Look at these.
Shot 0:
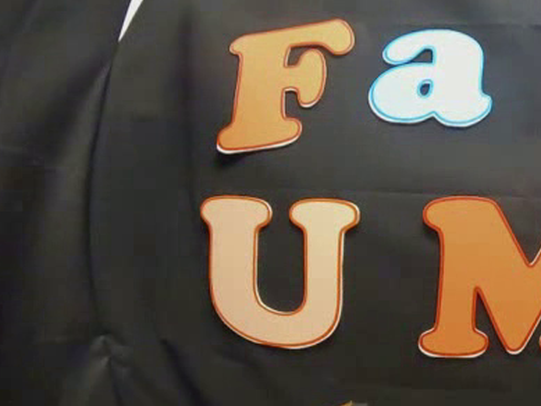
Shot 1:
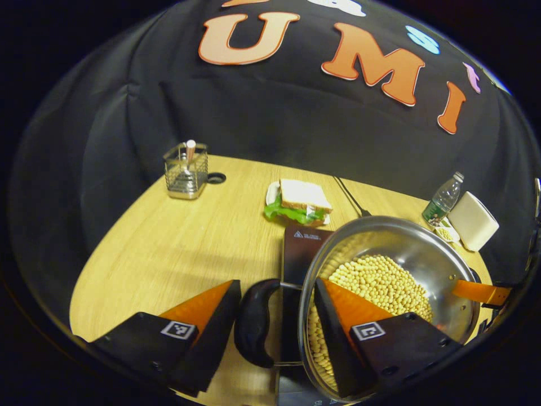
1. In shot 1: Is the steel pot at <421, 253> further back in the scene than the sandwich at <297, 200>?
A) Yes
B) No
B
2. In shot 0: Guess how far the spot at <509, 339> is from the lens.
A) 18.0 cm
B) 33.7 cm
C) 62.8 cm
C
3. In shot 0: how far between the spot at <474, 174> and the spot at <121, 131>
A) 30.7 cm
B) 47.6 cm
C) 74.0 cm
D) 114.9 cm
C
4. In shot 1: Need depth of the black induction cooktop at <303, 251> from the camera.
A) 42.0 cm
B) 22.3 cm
B
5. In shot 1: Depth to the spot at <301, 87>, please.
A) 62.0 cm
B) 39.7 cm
B
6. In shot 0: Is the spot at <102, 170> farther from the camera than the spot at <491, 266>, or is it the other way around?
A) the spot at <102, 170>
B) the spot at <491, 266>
A
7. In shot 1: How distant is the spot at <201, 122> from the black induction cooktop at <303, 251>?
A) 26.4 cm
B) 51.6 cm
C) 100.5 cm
B
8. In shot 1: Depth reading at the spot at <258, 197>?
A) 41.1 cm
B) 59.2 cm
A
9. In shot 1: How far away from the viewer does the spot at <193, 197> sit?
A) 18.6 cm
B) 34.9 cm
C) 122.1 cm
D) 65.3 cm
B
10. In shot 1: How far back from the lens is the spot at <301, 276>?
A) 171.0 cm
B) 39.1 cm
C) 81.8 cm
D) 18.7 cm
D
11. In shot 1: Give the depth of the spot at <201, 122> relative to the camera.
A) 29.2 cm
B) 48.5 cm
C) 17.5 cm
B
